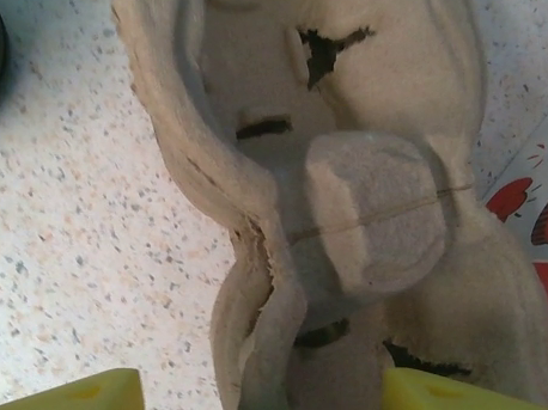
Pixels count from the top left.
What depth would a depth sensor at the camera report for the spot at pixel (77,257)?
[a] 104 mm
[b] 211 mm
[b]
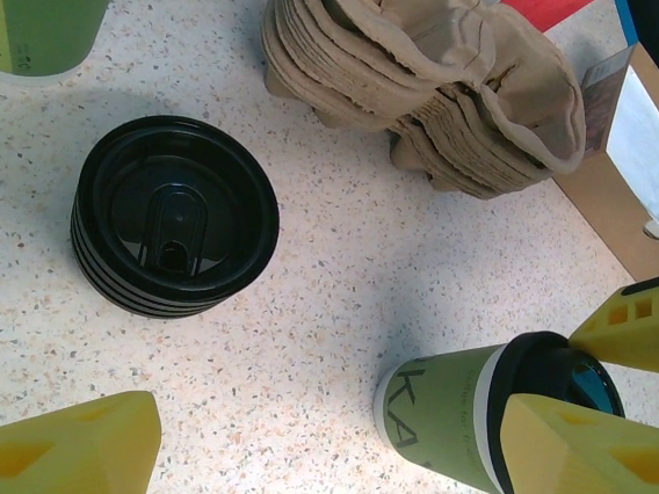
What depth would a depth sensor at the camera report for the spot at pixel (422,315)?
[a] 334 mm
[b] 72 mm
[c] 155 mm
[a]
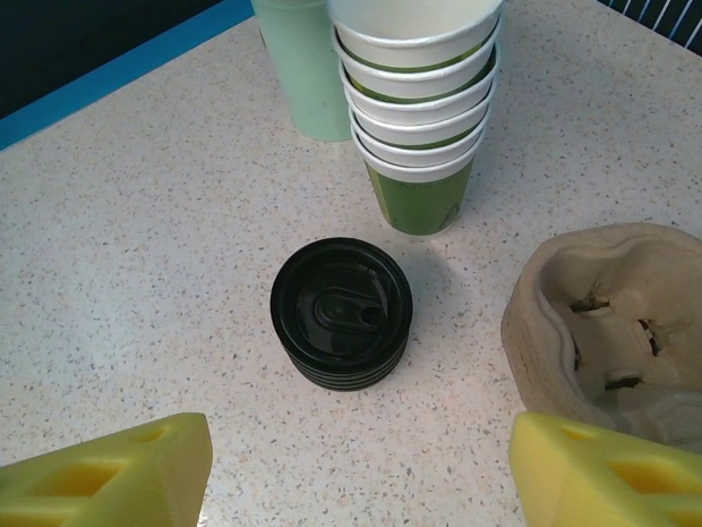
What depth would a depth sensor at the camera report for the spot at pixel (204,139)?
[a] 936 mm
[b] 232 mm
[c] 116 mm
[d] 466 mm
[d]
